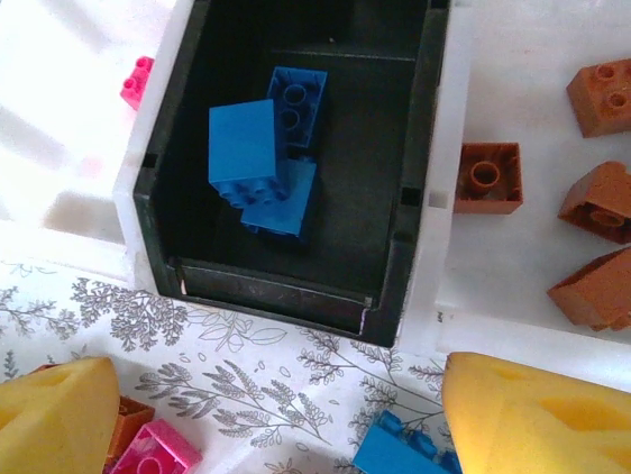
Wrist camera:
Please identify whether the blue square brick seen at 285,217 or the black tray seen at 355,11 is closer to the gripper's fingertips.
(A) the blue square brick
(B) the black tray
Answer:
(A) the blue square brick
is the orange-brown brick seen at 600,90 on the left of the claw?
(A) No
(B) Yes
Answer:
(A) No
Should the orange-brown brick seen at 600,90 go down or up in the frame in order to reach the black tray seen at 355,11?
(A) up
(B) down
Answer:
(A) up
